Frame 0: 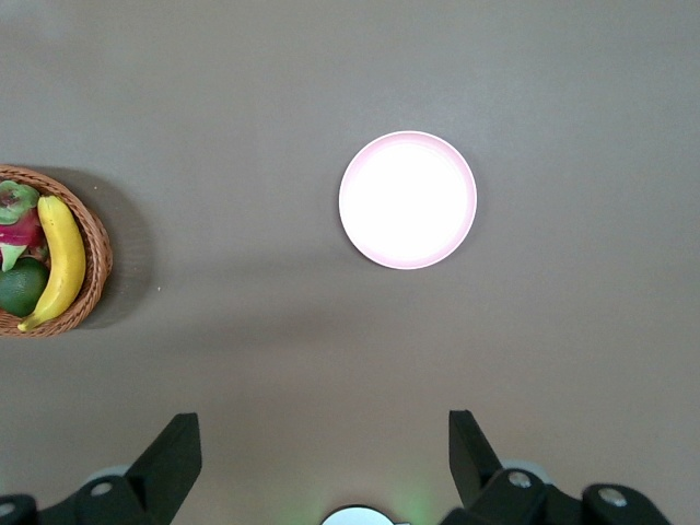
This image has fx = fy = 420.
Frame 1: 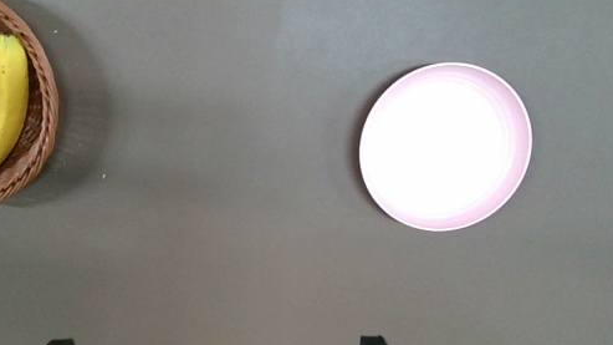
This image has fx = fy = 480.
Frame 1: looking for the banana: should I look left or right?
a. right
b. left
b
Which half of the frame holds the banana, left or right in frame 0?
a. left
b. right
a
